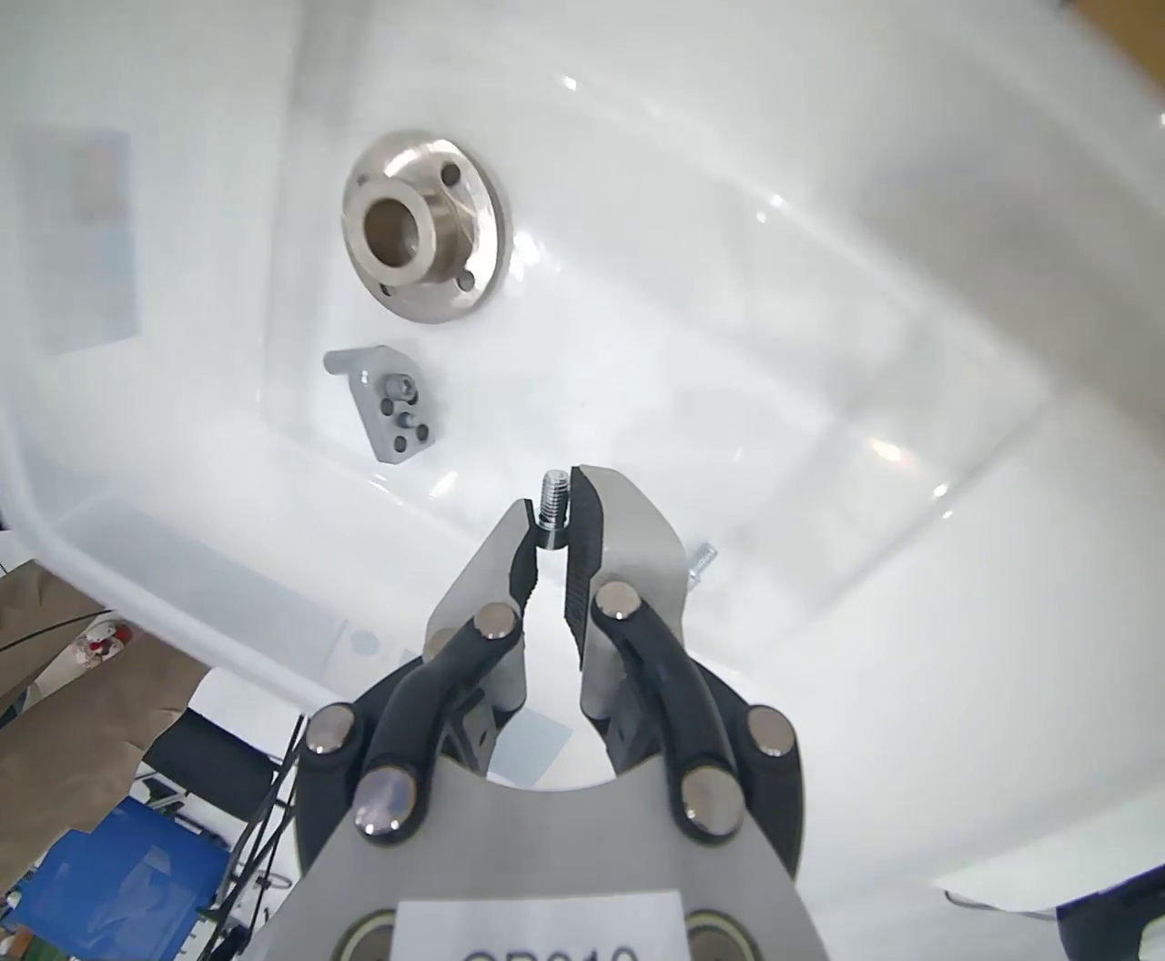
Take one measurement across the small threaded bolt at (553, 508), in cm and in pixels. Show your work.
True size ≈ 2.2 cm
Edges: (550, 549), (556, 470)
Apparent size = √((556 - 550)² + (549 - 470)²) = 79 px
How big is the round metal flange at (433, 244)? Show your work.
True size ≈ 6.5 cm
Edges: (373, 144), (472, 309)
Apparent size = √((472 - 373)² + (309 - 144)²) = 192 px
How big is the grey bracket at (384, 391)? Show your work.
True size ≈ 4.8 cm
Edges: (360, 348), (419, 451)
Apparent size = √((419 - 360)² + (451 - 348)²) = 119 px
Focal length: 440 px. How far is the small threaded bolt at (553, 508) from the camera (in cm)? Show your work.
Distance = focal length × true size / apparent size = 440 × 2.2 / 79 = 12.3 cm
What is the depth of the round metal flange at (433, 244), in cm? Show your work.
Distance = focal length × true size / apparent size = 440 × 6.5 / 192 = 14.9 cm
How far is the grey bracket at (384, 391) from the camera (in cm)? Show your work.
Distance = focal length × true size / apparent size = 440 × 4.8 / 119 = 17.7 cm
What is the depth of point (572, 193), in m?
0.138
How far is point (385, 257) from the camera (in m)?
0.145
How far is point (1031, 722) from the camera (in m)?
0.203
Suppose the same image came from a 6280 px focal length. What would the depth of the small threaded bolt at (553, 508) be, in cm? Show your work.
Distance = focal length × true size / apparent size = 6280 × 2.2 / 79 = 174.9 cm
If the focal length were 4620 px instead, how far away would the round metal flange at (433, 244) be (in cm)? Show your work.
Distance = focal length × true size / apparent size = 4620 × 6.5 / 192 = 156.4 cm
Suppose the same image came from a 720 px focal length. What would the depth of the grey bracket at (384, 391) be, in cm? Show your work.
Distance = focal length × true size / apparent size = 720 × 4.8 / 119 = 29.0 cm
